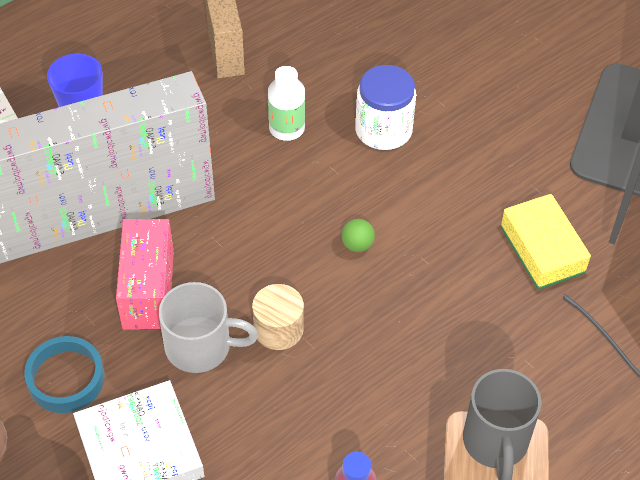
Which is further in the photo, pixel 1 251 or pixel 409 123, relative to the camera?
pixel 409 123

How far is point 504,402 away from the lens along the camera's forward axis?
132.7 cm

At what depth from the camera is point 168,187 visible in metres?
1.66

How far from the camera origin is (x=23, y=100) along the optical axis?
71.49 inches

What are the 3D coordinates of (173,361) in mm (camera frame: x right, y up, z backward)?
(-177, -147, -1565)

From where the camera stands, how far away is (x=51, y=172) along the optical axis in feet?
5.10

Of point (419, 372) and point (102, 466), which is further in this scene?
point (419, 372)

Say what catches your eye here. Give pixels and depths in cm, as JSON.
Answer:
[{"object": "mug", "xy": [198, 319], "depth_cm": 160.7}, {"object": "bottle", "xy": [286, 105], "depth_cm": 172.0}]

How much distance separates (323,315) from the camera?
1618mm

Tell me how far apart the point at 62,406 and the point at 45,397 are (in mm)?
22

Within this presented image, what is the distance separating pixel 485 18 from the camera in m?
1.92

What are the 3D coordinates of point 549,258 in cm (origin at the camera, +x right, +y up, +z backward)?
(28.7, -2.3, -162.3)

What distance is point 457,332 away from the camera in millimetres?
1606

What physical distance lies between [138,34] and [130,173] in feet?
1.17

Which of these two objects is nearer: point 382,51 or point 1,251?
point 1,251

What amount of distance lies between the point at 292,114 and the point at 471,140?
252 millimetres

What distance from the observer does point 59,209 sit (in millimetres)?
1615

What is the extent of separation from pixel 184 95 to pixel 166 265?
0.21 metres
